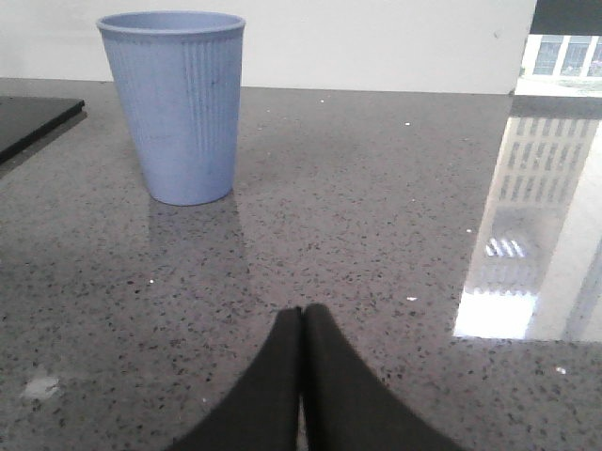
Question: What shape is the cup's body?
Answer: It is round and tapers so the base is narrower than the rim.

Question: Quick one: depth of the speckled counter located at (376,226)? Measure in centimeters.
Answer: around 28.1 cm

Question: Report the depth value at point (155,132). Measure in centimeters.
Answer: around 26.5 cm

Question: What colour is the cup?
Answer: The cup is blue.

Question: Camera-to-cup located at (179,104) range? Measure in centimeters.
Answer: around 25.5 cm

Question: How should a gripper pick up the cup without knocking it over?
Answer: Grip it gently around its sides and lift it straight up.

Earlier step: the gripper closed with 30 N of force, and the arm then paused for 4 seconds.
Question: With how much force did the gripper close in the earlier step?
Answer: 30 N

